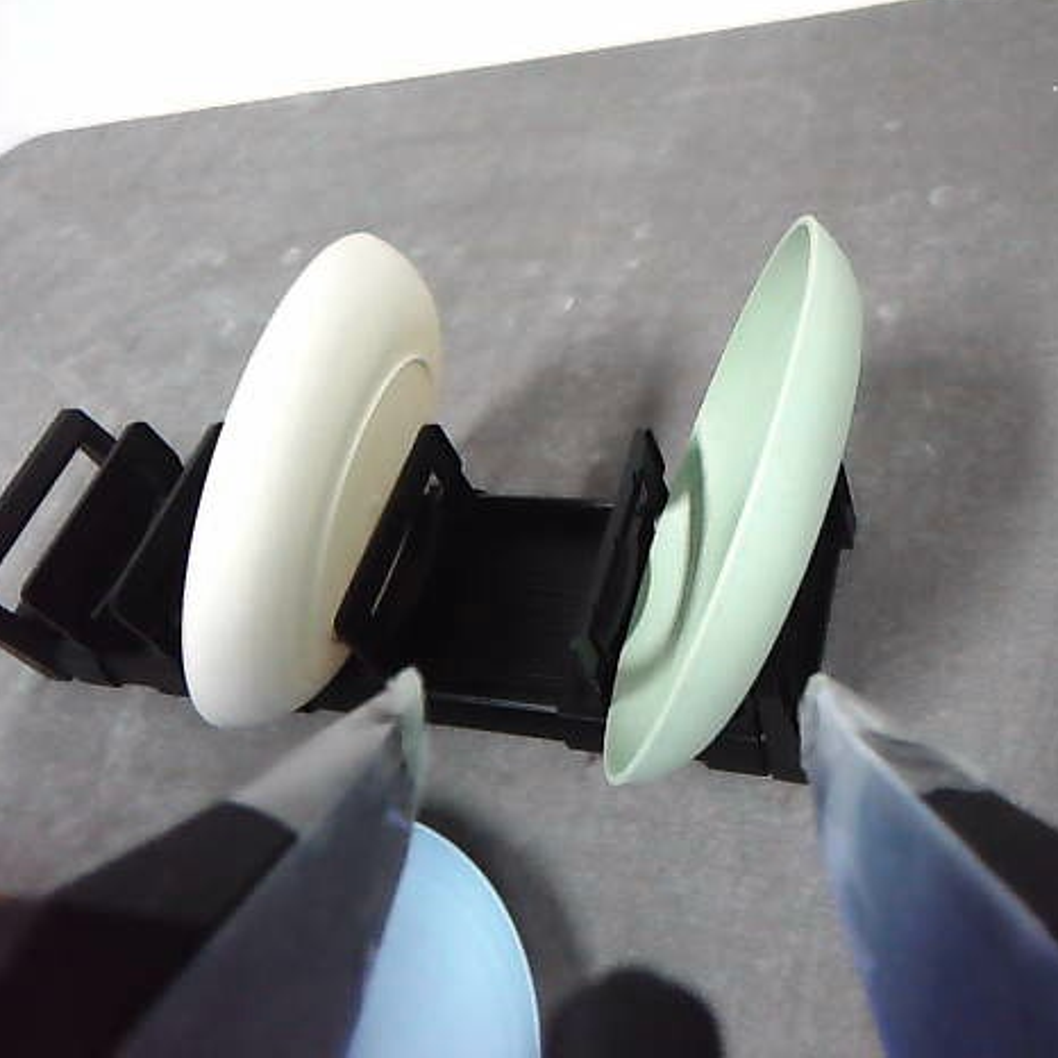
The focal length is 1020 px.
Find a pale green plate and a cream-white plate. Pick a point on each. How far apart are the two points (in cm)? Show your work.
Pale green plate: pixel (748, 502), depth ~ 25.4 cm
Cream-white plate: pixel (307, 502), depth ~ 32.9 cm
Gap across the image ~ 13.2 cm
Depth gap = 32.9 - 25.4 = 7.5 cm
Straight-line distance = sqrt(gap across the image**2 + depth gap**2) = sqrt(13.2**2 + 7.5**2) = 15.2 cm
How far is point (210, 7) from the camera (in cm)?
79.5
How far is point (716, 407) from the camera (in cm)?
42.7
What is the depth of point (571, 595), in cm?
46.0
